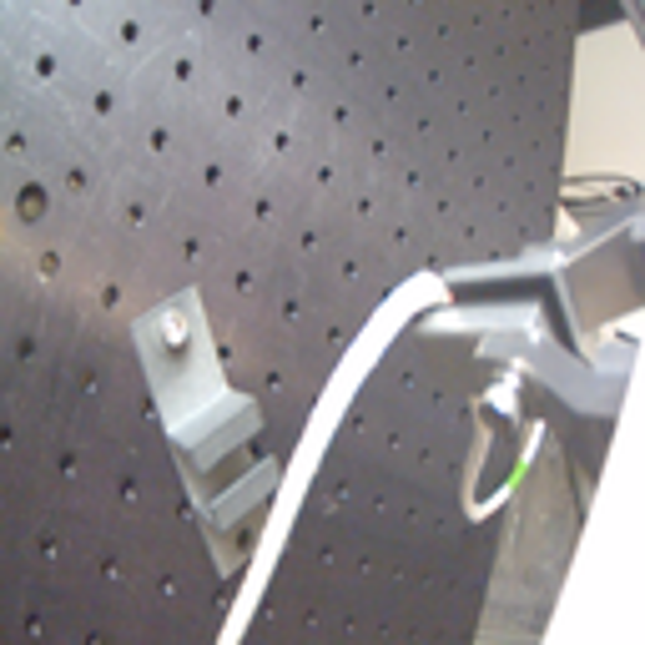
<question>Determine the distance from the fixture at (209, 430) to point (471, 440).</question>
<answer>about 17.1 centimeters</answer>
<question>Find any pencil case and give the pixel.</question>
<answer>I can't find the pencil case in this picture.</answer>
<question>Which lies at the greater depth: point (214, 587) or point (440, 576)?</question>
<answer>point (440, 576)</answer>
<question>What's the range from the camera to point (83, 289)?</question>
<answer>about 17.6 centimeters</answer>
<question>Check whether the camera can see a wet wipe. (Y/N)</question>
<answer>N</answer>
